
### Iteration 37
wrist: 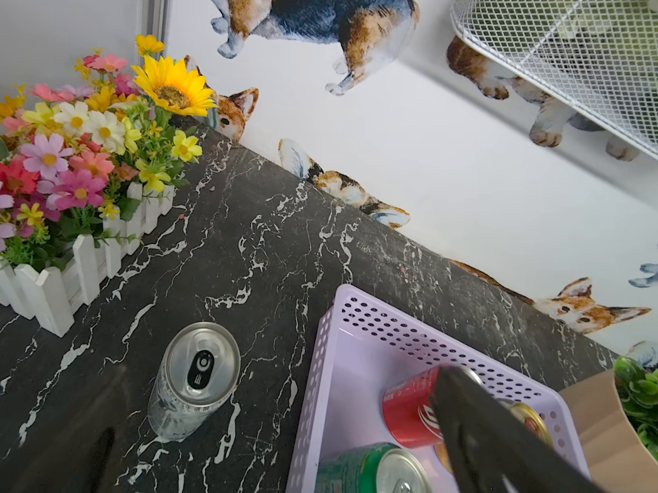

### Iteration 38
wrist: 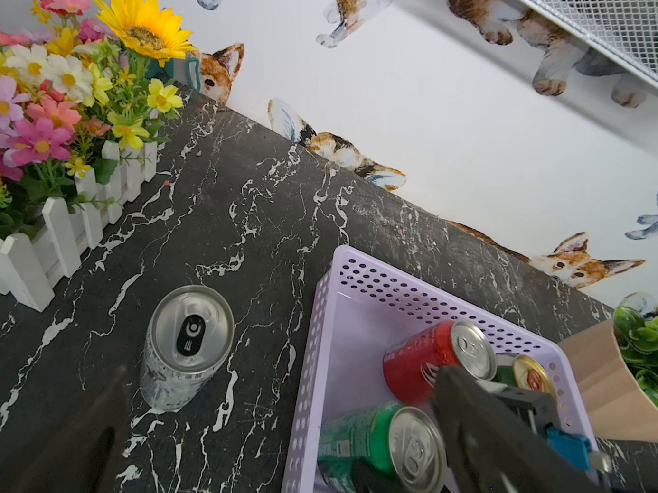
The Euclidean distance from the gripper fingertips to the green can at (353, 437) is 23.2 cm.
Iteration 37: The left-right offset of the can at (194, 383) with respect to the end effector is 6.4 cm left.
